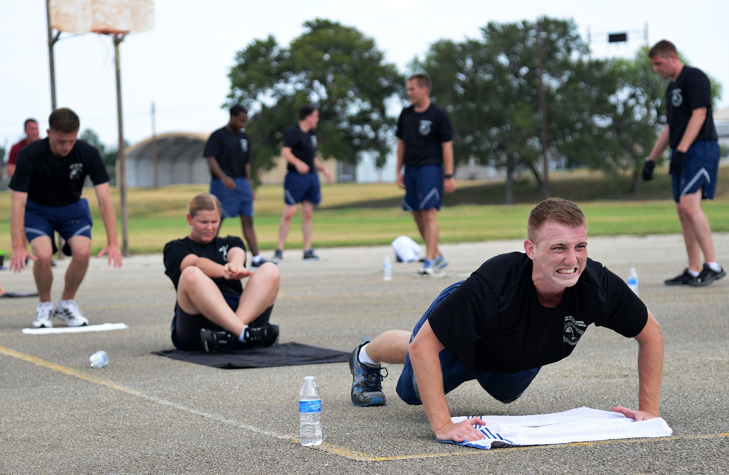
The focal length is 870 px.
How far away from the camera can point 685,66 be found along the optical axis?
947cm

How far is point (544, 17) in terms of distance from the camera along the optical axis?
6131 cm

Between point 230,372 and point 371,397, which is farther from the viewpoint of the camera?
point 230,372

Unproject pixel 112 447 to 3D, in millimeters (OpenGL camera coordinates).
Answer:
(-1109, -924, -3814)

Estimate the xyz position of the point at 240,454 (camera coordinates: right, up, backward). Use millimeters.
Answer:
(-519, -912, -3635)

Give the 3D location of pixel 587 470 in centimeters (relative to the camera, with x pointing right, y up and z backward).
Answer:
(85, -89, -329)

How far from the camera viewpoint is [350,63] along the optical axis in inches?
2331

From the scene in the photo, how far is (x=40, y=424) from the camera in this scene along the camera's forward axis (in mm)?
4293

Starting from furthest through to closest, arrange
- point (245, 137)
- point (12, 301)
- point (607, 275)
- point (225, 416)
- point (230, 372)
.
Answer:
1. point (245, 137)
2. point (12, 301)
3. point (230, 372)
4. point (225, 416)
5. point (607, 275)

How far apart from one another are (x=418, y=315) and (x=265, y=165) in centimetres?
4981

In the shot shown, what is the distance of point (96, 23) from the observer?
15594 mm

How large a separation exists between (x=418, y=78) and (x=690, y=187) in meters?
3.88

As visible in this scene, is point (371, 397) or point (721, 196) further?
point (721, 196)

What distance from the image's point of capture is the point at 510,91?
200ft

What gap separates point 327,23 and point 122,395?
59589 mm

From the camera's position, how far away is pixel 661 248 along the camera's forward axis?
1597 centimetres

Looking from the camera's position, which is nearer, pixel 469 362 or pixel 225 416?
pixel 469 362

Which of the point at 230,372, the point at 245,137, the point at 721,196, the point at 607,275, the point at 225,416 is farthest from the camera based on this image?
the point at 721,196

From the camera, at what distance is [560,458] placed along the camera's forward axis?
11.4ft

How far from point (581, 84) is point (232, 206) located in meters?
50.5

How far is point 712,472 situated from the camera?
3232mm

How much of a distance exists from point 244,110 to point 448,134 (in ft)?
11.5

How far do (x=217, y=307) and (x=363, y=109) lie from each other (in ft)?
182
